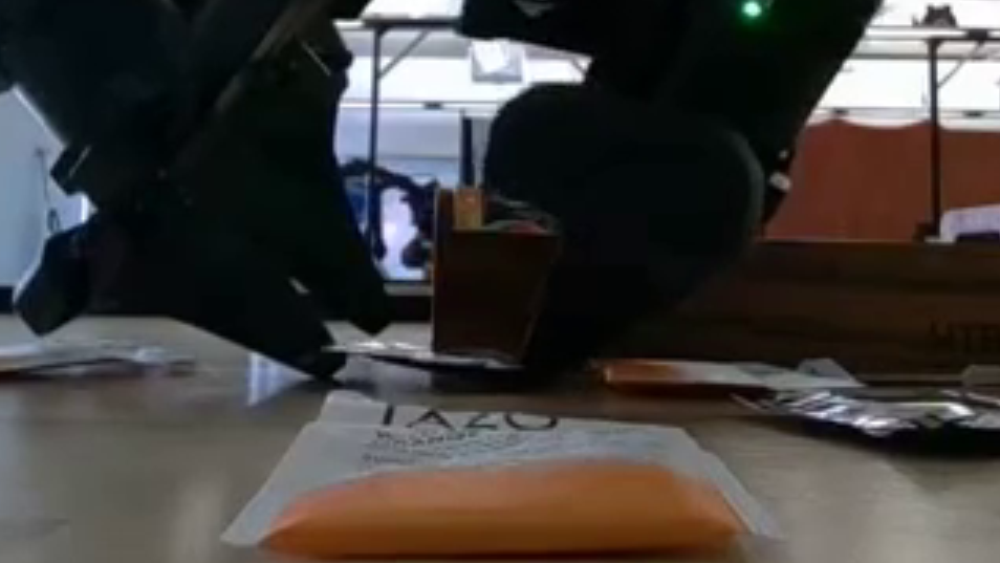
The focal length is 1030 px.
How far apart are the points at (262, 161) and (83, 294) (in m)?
0.123
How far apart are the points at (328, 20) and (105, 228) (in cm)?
9.8
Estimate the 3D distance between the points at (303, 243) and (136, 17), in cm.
8.7
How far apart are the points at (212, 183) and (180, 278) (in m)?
0.047
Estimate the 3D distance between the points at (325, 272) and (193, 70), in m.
0.069
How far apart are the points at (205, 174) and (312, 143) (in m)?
0.037
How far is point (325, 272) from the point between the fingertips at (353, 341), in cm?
3.3
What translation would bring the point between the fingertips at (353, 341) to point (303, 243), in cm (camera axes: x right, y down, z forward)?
-1.0, -3.2, -2.6
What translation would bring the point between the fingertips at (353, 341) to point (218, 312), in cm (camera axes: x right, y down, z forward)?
-4.1, -0.9, -0.4
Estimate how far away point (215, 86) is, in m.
0.307
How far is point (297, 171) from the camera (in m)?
0.311
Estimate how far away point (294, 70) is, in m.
0.305
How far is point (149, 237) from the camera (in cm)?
33.0
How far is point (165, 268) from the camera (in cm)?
32.0
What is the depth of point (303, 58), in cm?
31.2
